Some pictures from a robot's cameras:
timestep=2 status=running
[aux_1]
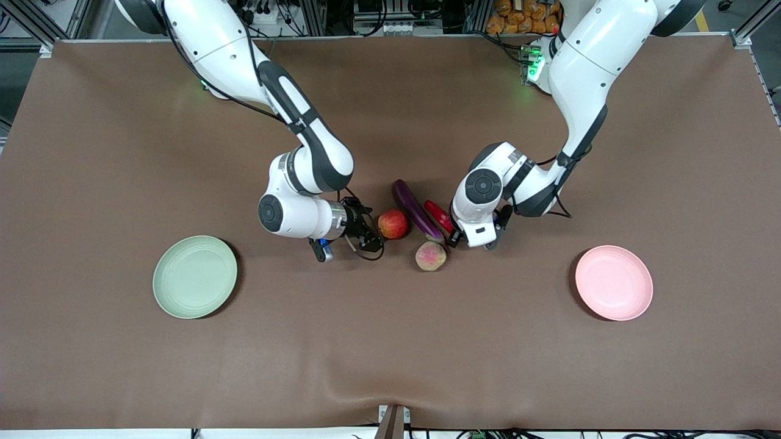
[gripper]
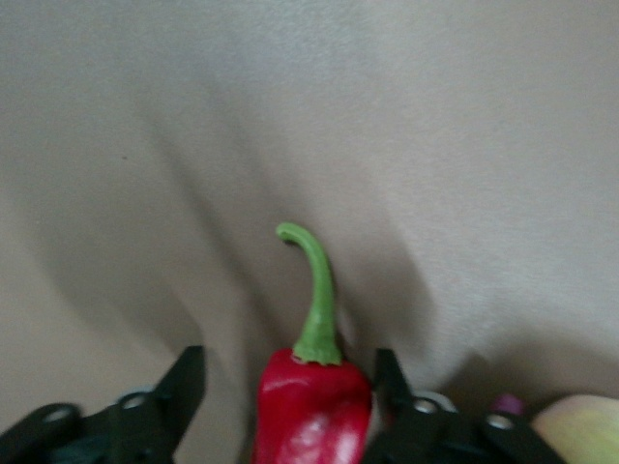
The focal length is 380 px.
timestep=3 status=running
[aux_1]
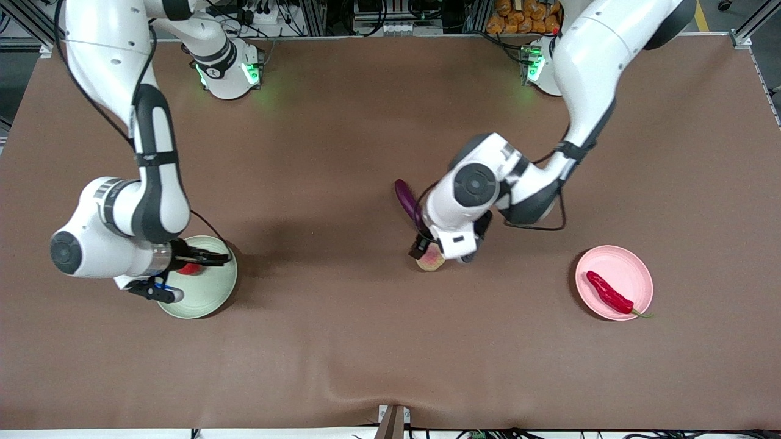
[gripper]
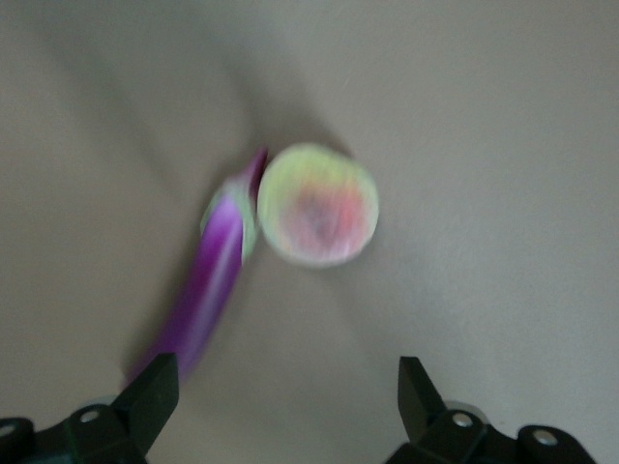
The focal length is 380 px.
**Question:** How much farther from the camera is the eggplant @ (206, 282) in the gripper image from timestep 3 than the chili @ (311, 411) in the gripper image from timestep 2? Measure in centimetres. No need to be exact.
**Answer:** 14 cm

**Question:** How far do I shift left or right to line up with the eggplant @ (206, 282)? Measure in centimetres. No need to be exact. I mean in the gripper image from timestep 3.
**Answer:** left: 6 cm

